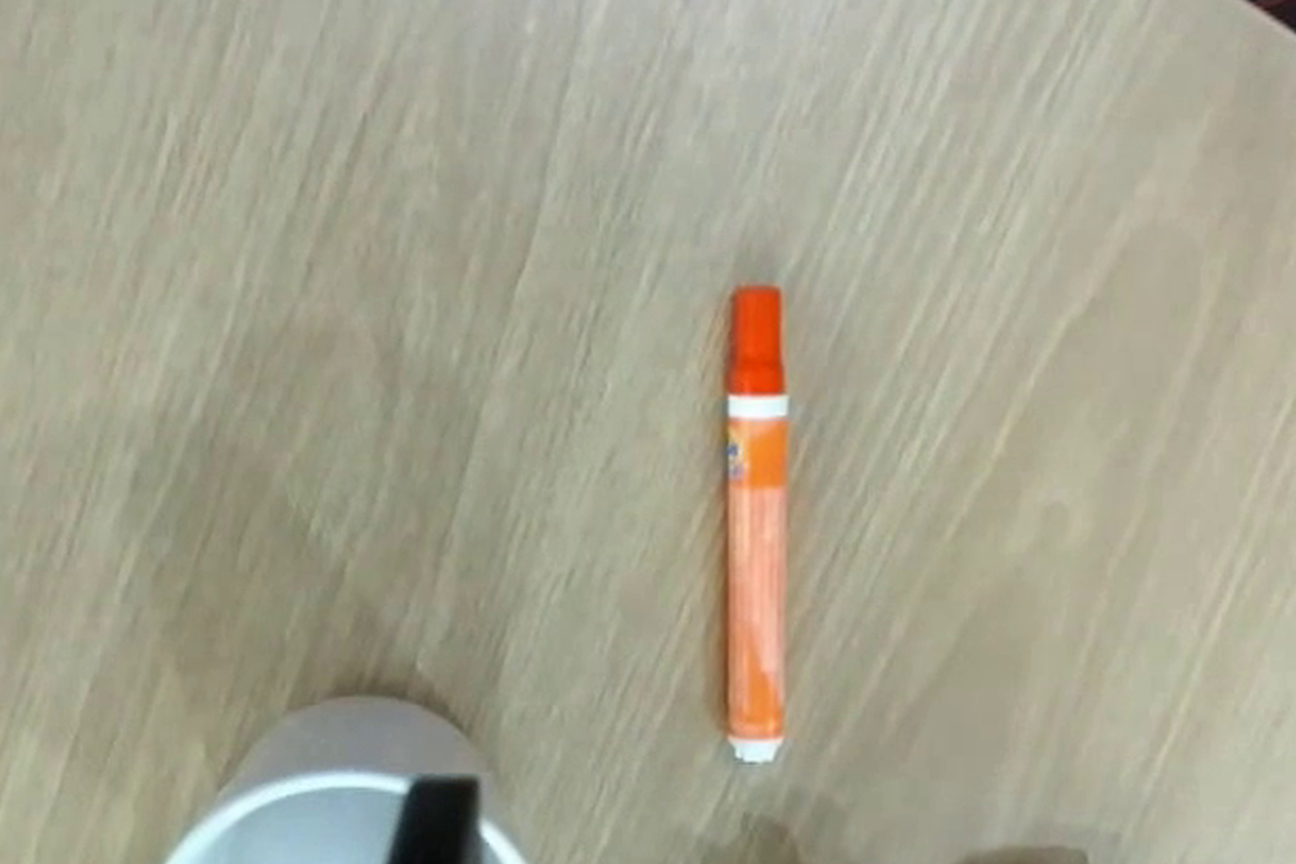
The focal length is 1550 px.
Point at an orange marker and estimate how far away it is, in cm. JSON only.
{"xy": [754, 414], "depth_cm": 41.1}
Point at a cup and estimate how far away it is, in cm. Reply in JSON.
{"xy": [276, 862], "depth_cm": 41.1}
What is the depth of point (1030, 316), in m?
0.43
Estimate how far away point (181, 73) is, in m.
0.38
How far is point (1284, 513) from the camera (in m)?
0.46
